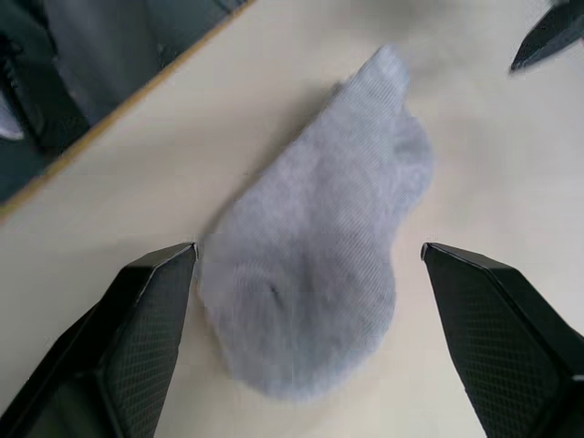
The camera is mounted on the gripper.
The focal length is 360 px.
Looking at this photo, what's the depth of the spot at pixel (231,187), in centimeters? Maybe 14.5 centimeters.
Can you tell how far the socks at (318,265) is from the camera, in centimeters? Roughly 13.5 centimeters from the viewpoint.
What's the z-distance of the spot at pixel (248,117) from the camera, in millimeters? Close to 165 millimeters.
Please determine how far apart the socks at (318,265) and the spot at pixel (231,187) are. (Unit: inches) Approximately 1.9 inches.
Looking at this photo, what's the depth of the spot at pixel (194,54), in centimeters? The camera is 17.1 centimeters from the spot at pixel (194,54).
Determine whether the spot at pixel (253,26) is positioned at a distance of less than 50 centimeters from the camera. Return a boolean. true
